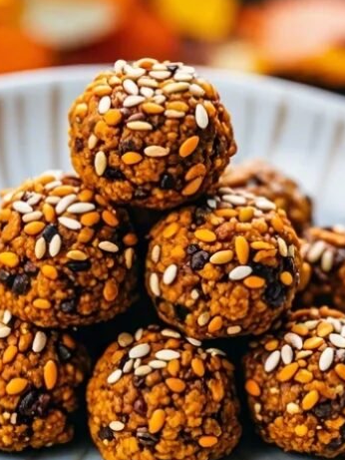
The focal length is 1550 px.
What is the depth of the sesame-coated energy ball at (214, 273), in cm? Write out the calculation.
Opposite edges: (144, 264), (302, 264)
Physical size ≈ 3.5 cm
Size in pixels = 302 - 144 = 158 px
Depth = focal length · physical size / size in pixels = 1550 · 3.5 / 158 = 34.3 cm
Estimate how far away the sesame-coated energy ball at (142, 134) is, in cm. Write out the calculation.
Opposite edges: (68, 136), (235, 137)
Physical size ≈ 3.8 cm
Size in pixels = √((235 - 68)² + (137 - 136)²) = 167 px
Depth = focal length · physical size / size in pixels = 1550 · 3.8 / 167 = 35.3 cm
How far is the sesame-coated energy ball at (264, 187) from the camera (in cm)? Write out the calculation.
Opposite edges: (227, 169), (312, 223)
Physical size ≈ 2.7 cm
Size in pixels = √((312 - 227)² + (223 - 169)²) = 101 px
Depth = focal length · physical size / size in pixels = 1550 · 2.7 / 101 = 41.4 cm
